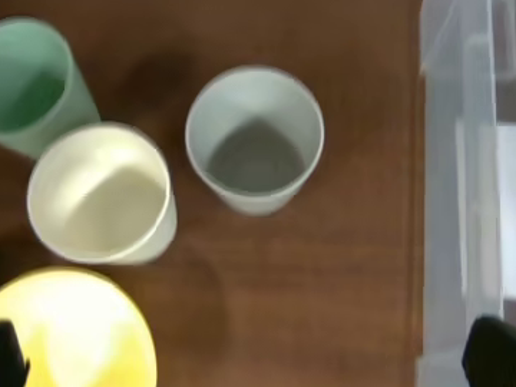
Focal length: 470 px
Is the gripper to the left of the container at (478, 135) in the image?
Yes.
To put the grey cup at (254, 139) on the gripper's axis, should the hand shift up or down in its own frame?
You'd move down.
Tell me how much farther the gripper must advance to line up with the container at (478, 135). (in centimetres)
Close to 12.2 centimetres.
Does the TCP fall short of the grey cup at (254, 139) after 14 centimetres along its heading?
Yes.
